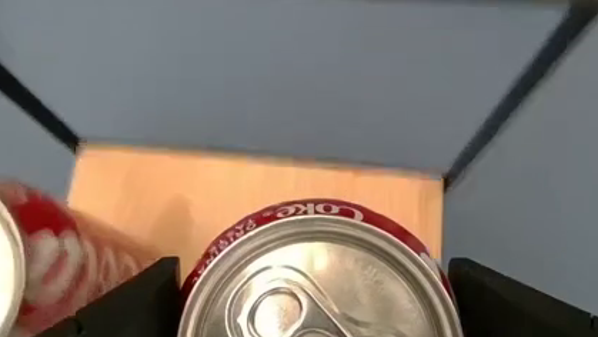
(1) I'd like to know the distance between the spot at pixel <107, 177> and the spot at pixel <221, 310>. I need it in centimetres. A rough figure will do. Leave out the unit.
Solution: 18
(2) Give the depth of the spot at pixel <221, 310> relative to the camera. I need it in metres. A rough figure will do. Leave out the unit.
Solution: 0.09
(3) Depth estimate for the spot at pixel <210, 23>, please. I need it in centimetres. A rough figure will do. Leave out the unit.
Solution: 33
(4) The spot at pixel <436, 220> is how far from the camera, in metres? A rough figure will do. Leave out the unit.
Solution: 0.23
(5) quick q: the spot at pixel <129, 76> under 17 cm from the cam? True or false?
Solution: false
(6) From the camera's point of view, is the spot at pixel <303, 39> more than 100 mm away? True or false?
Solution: true
